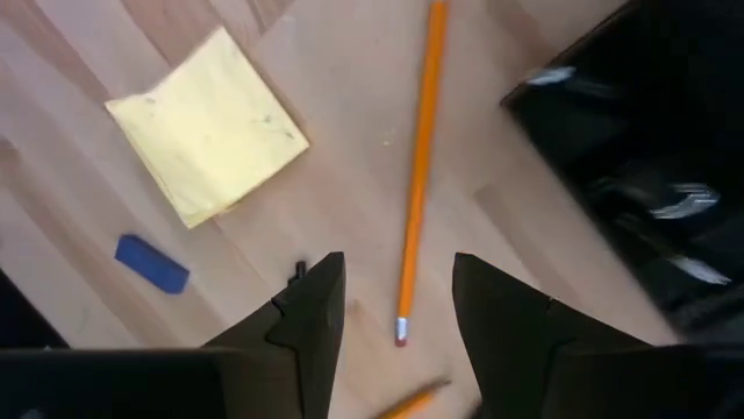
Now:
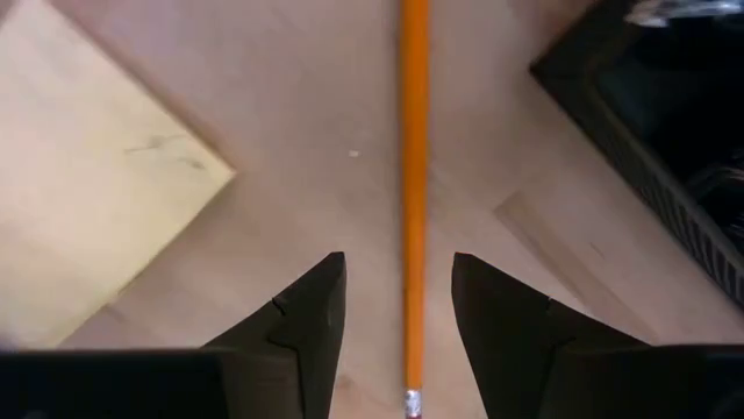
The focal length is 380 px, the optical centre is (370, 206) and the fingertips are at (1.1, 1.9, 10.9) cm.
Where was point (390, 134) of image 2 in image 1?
[409, 133]
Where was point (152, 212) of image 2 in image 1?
[258, 160]
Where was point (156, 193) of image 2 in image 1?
[262, 149]
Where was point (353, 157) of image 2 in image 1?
[385, 145]
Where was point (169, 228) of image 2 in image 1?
[265, 172]
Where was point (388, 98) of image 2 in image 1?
[411, 109]
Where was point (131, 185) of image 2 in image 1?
[249, 142]
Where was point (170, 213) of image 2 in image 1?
[269, 162]
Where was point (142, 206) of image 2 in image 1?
[252, 156]
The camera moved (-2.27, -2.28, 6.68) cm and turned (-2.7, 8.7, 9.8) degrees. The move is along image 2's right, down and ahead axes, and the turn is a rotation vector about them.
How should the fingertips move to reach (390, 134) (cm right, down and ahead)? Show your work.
Same point in image 1: (409, 133)
Lens distortion: small
With the camera's turn undone = (409, 133) rotated by (2.7, -8.7, -9.8) degrees = (337, 114)
Disparity in x = 337 - 390 = -53 px
Pixels from centre = 337 - 370 = -33 px
Depth = (focal length × move right - pixels from centre × move ahead) / disparity = (380 × (-2.27) - (-33) × 6.68) / (-53) = (-862.6 - (-220.44)) / (-53) = -642.16 / (-53) = 12.1 cm
Right of the camera = (x - centre x) × depth / focal length = (390 - 370) × 12.1 / 380 = 0.6 cm
Down from the camera = (y - centre y) × depth / focal length = (134 - 206) × 12.1 / 380 = -2.3 cm
Offset = (right, down, depth) - fingertips = (0.6, -2.3, 12.1) - (1.1, 1.9, 10.9) = (-0.5, -4.2, 1.2) cm
Between the fingers? no
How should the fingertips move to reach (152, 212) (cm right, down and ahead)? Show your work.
Same point in image 1: (258, 160)
Lens distortion: small
With the camera's turn undone = (258, 160) rotated by (2.7, -8.7, -9.8) degrees = (183, 165)
Disparity in y = 165 - 212 = -47 px
Pixels from centre = 165 - 206 = -41 px
Depth = (focal length × move down - pixels from centre × move ahead) / disparity = (380 × (-2.28) - (-41) × 6.68) / (-47) = (-866.4 - (-273.88)) / (-47) = -592.52 / (-47) = 12.6 cm
Right of the camera = (x - centre x) × depth / focal length = (152 - 370) × 12.6 / 380 = -7.2 cm
Down from the camera = (y - centre y) × depth / focal length = (212 - 206) × 12.6 / 380 = 0.2 cm
Offset = (right, down, depth) - fingertips = (-7.2, 0.2, 12.6) - (1.1, 1.9, 10.9) = (-8.3, -1.7, 1.7) cm
Between the fingers? no
